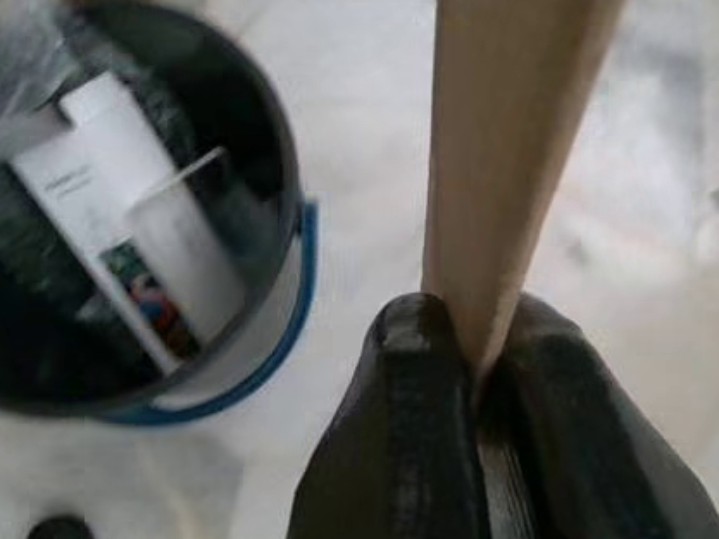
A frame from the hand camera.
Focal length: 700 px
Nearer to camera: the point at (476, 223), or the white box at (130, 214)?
the point at (476, 223)
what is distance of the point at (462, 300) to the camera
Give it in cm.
7.6 cm
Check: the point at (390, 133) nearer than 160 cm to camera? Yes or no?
yes
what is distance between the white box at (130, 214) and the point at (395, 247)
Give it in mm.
274 mm
